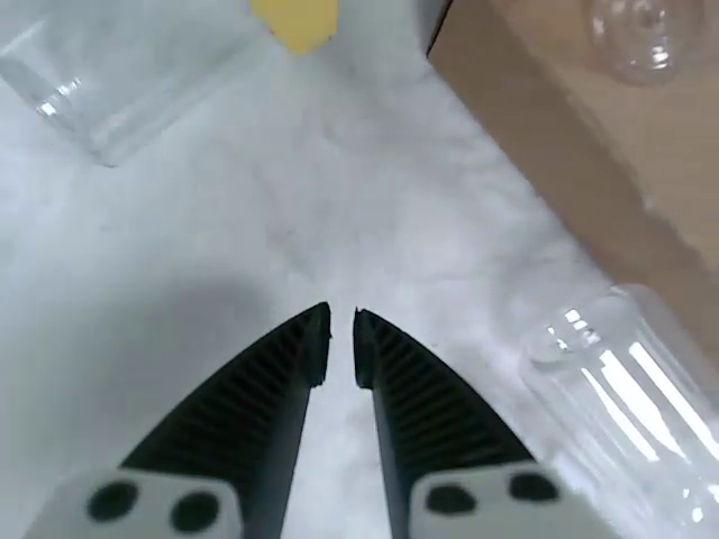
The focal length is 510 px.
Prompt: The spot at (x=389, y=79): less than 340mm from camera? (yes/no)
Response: yes

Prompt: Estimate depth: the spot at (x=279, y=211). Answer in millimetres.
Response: 156mm

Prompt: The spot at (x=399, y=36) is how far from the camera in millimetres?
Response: 160mm

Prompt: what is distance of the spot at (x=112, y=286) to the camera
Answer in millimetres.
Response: 152mm

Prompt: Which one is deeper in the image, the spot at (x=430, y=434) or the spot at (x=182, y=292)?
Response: the spot at (x=182, y=292)

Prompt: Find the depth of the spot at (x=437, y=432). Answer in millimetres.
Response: 96mm

